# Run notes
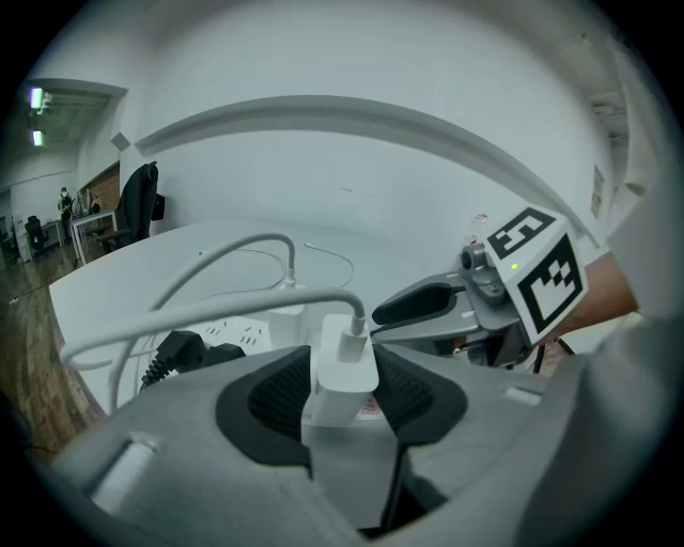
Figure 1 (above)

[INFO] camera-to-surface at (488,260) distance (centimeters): 11
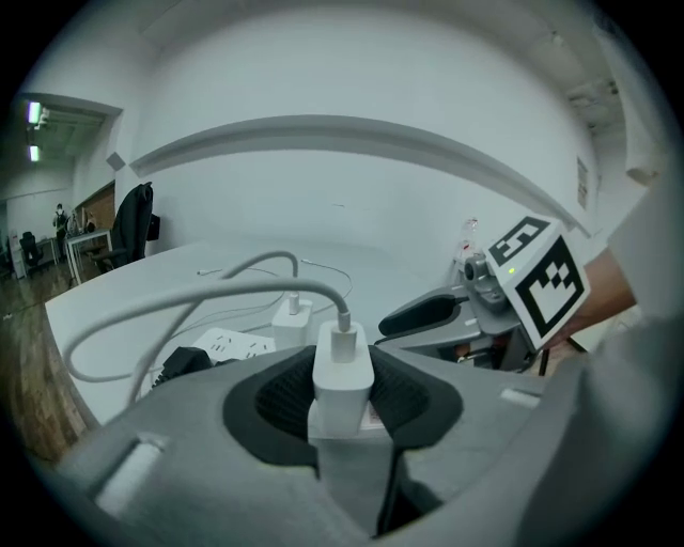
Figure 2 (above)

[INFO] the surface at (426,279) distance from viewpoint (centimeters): 112
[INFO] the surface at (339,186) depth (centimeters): 96
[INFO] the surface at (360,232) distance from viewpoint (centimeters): 104
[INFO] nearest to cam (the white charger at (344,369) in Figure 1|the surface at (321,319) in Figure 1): white charger at (344,369) in Figure 1
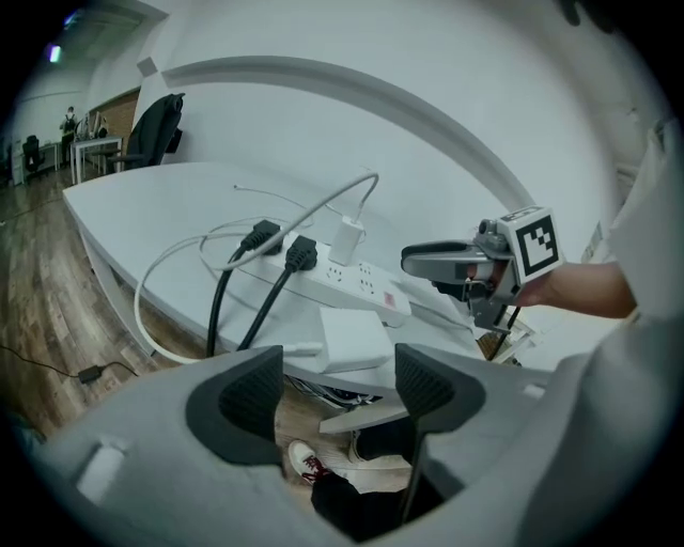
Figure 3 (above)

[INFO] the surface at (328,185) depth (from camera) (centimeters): 104
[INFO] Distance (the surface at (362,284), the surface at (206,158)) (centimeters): 177
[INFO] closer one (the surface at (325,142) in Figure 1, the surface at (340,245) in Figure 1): surface at (340,245) in Figure 1
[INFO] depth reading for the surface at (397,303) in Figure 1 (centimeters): 18
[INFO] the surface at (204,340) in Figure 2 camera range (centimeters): 14
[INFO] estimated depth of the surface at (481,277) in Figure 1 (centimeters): 12
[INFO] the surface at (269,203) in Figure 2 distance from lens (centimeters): 101
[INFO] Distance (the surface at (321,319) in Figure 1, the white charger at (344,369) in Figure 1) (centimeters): 16
